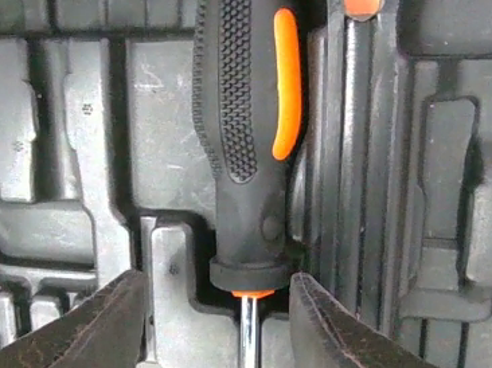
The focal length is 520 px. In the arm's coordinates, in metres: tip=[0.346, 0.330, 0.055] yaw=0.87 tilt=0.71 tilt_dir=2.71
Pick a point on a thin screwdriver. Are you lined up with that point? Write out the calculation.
Thin screwdriver: pixel (246, 106)
Where the gripper would land if lowered vertically: (218, 282)
Error right in the picture ≈ 0.009 m
Error up in the picture ≈ 0.050 m
Picture right, in the arm's axes = (cos(yaw), sin(yaw)) = (cos(0.87), sin(0.87)) = (0.645, 0.764)
Picture up, in the arm's axes = (-sin(yaw), cos(yaw)) = (-0.764, 0.645)
Move = error right · picture right + error up · picture up = 0.009 · (0.645, 0.764) + 0.050 · (-0.764, 0.645) = (-0.032, 0.039) m
Target = tip + move = (0.346, 0.330) + (-0.032, 0.039) = (0.314, 0.369) m
Distance to move = √((-0.032)² + 0.039²) = 0.050 m
Lined up (within 0.02 m)? 0.050 ≥ 0.02, so no
